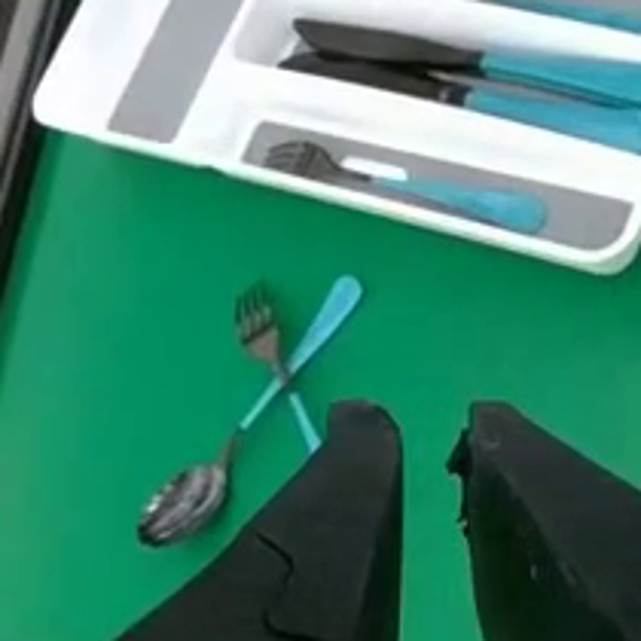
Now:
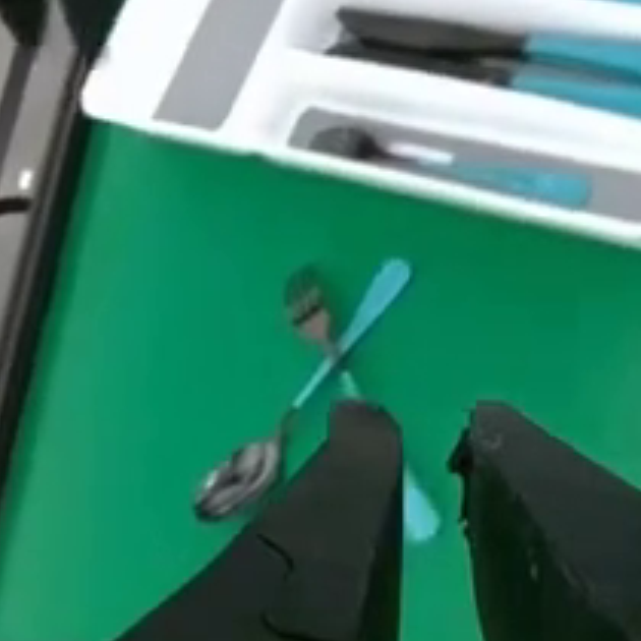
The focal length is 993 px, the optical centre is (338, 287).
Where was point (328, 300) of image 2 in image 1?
[279, 319]
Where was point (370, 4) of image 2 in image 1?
[327, 15]
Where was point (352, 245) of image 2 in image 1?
[303, 263]
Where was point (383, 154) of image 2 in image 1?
[337, 170]
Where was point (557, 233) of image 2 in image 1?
[510, 255]
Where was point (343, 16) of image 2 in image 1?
[299, 27]
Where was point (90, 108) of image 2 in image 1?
[41, 117]
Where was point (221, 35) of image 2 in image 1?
[177, 43]
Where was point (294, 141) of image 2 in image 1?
[248, 156]
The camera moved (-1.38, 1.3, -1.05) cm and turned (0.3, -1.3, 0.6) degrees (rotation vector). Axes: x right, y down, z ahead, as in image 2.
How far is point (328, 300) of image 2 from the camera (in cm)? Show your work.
Same point in image 1: (279, 319)
Lens distortion: small
With the camera's turn undone = (279, 319) rotated by (-0.3, 1.3, -0.6) degrees = (302, 325)
Disparity in x = 302 − 328 = -26 px
Pixels from centre = 302 − 338 = -36 px
Depth = (focal length × move right − pixels from centre × move ahead) ÷ disparity = (993 × (-1.38) − (-36) × (-1.05)) ÷ (-26) = (-1370.34 − 37.8) ÷ (-26) = -1408.14 ÷ (-26) = 54.2 cm
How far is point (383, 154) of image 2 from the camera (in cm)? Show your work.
Same point in image 1: (337, 170)
Lens distortion: small
With the camera's turn undone = (337, 170) rotated by (-0.3, 1.3, -0.6) degrees = (358, 175)
Disparity in x = 358 − 383 = -25 px
Pixels from centre = 358 − 338 = 20 px
Depth = (focal length × move right − pixels from centre × move ahead) ÷ disparity = (993 × (-1.38) − 20 × (-1.05)) ÷ (-25) = (-1370.34 − (-21)) ÷ (-25) = -1349.34 ÷ (-25) = 54.0 cm
